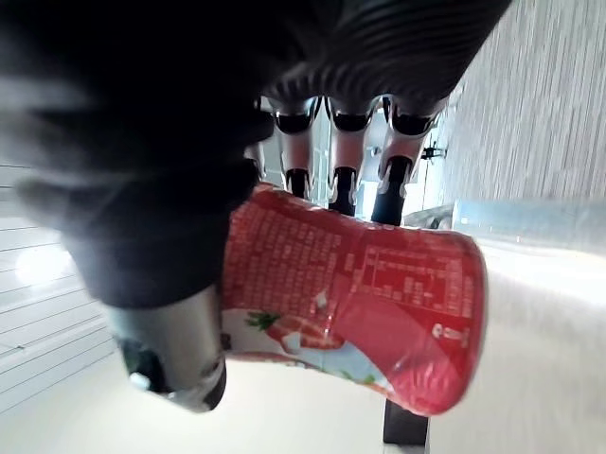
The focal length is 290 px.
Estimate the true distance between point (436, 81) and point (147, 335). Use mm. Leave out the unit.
101

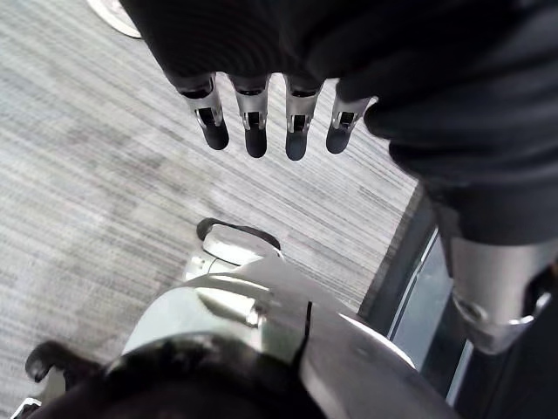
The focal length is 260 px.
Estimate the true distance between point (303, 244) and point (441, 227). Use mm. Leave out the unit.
543

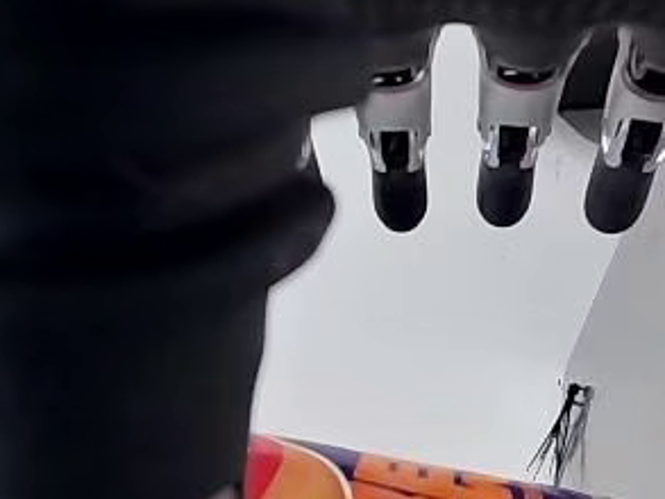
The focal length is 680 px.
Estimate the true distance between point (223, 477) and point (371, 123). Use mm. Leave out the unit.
125

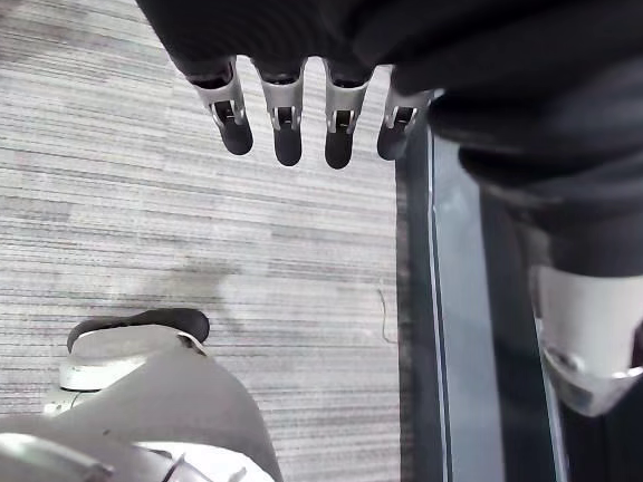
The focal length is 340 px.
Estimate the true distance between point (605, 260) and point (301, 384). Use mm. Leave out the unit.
562

